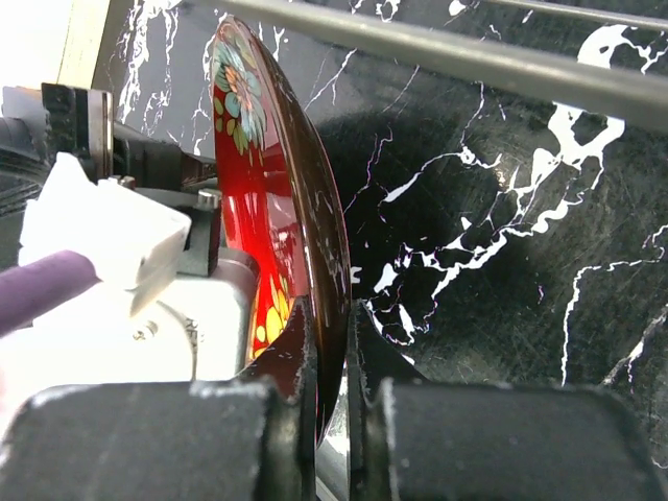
Report the depth value at the spot at pixel (93, 160). Measure in inches. No need to be exact. Just the number.
Answer:
5
distance from camera to the red bowl seen at (273, 209) in inches? No need to be exact. Just the number.
Answer:
7
Guess how far the spot at pixel (649, 296) is from the lens. Measure in inches. No need to be exact. Just the number.
Answer:
5
Find the distance between the spot at pixel (642, 86) and the camera. Measure in inches. No need to be exact. Just the number.
Answer:
5
How far from the spot at pixel (617, 47) is the red bowl seen at (273, 209) in inches? No need to be exact. Just the number.
Answer:
5
